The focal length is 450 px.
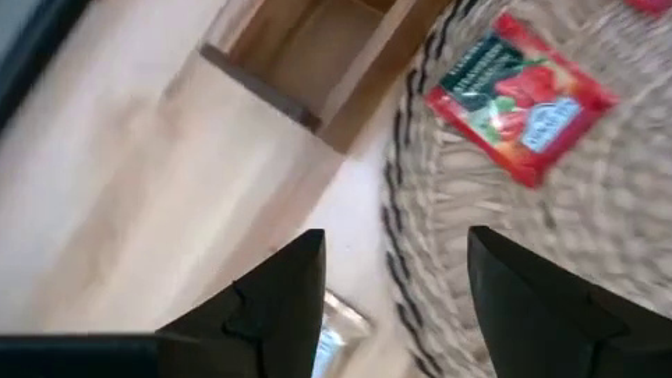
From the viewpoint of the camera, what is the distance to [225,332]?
0.203ft

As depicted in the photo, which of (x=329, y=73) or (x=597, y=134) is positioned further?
(x=329, y=73)

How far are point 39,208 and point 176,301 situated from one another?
0.407 ft

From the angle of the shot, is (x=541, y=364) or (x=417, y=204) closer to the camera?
(x=541, y=364)

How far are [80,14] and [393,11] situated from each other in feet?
0.78

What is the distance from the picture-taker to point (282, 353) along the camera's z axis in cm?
7.0

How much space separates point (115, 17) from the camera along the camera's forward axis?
1.035 ft

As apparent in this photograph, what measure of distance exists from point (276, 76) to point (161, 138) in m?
0.09

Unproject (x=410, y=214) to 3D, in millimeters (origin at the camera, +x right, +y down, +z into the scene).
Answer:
(41, 14, 245)

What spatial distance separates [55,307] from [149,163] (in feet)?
0.38

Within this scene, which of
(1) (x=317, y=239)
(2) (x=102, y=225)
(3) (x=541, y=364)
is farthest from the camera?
(2) (x=102, y=225)

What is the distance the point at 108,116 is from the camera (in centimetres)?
30.9

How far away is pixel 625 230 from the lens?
0.21 metres

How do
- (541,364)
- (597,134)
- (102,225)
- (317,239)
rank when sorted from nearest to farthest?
1. (541,364)
2. (317,239)
3. (597,134)
4. (102,225)

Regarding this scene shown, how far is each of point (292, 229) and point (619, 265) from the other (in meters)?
0.17

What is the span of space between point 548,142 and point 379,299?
12.1cm

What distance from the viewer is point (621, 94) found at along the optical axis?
0.22 meters

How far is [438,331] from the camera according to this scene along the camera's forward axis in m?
0.24

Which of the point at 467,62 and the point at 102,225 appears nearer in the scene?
the point at 467,62

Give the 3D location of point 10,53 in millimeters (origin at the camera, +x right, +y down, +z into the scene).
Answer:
(-228, -95, 322)

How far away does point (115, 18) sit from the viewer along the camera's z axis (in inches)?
12.42

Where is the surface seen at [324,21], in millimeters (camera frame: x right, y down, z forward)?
(-7, -99, 263)

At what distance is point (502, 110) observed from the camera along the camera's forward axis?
0.23 meters
